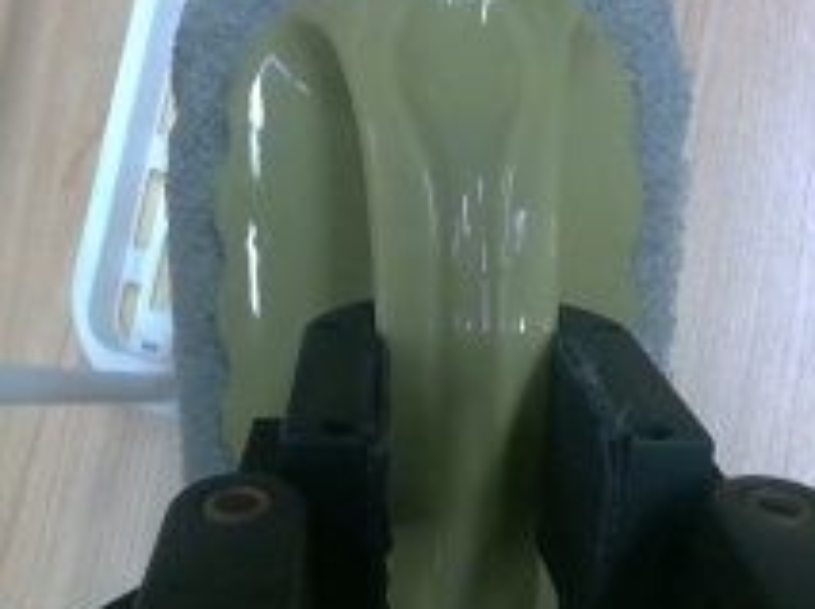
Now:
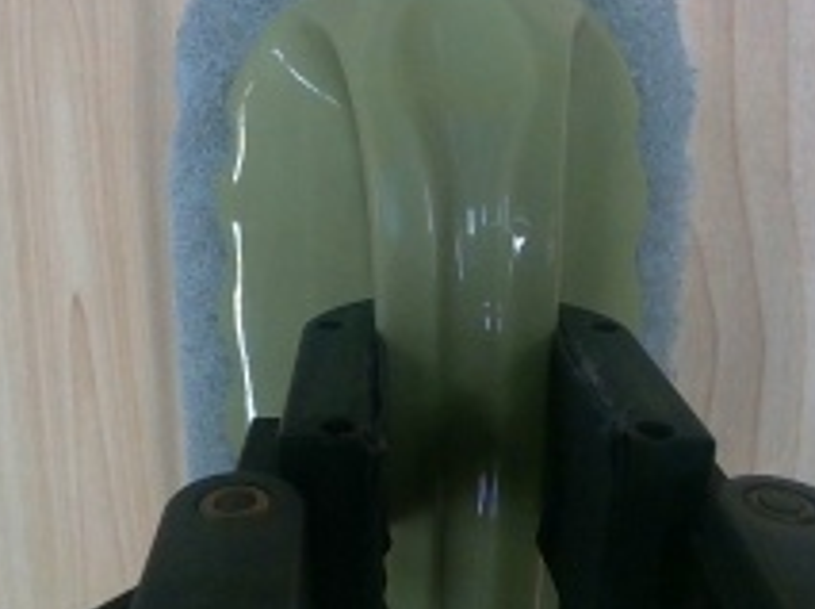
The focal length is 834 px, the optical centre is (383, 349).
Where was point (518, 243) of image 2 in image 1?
moved
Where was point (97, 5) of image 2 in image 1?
out of view
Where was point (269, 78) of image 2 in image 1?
moved
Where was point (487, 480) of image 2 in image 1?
moved
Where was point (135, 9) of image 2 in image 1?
out of view
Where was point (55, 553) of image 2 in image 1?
out of view
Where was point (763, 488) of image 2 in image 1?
on the gripper
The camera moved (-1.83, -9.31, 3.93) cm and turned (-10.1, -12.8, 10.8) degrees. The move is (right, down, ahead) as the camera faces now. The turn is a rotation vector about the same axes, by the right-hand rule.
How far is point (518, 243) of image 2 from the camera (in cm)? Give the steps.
In image 1: it moved, so can't triangulate
Estimated depth ≈ 9.5 cm
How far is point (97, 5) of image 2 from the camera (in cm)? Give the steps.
In image 1: out of view, so can't triangulate
Estimated depth ≈ 20.8 cm
